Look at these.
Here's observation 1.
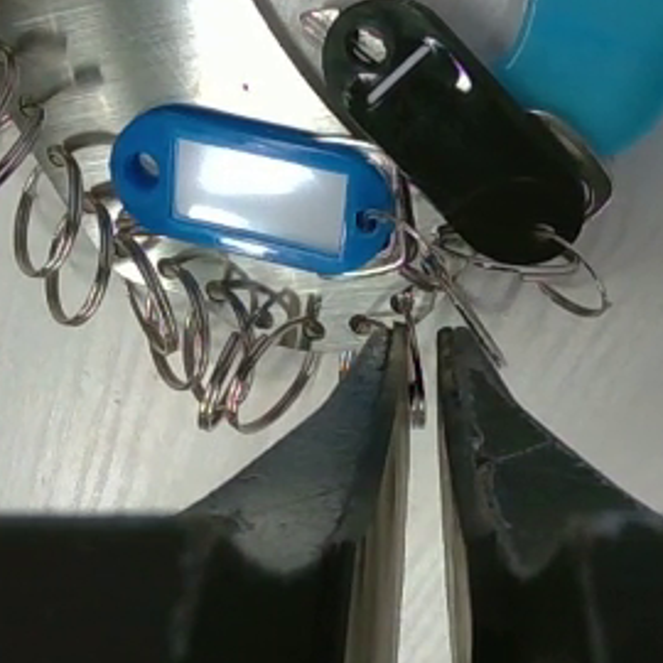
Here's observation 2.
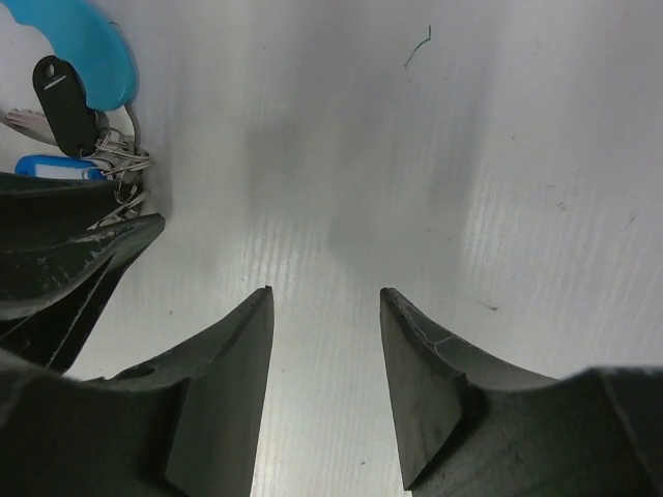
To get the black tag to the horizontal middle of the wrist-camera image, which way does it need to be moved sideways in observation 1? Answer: Left.
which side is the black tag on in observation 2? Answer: Left.
